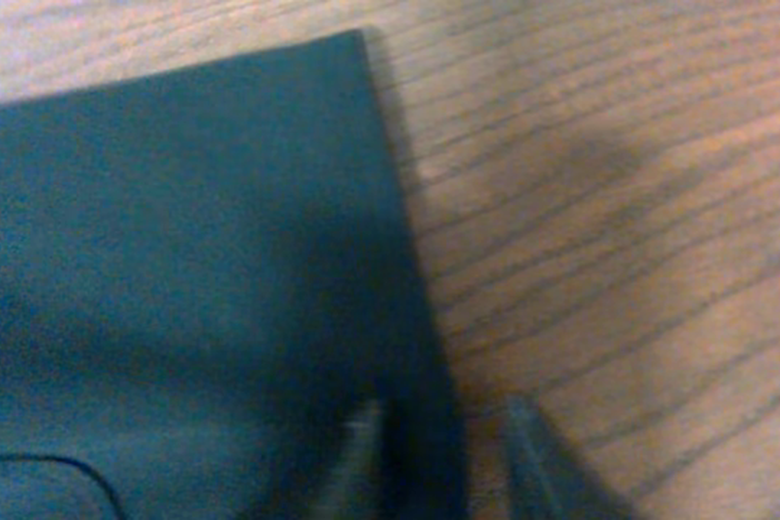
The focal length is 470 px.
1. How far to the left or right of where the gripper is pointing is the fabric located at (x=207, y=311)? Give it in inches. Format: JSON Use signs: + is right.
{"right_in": -2.1}
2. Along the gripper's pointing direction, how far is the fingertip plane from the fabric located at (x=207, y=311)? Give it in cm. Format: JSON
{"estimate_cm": 1.9}
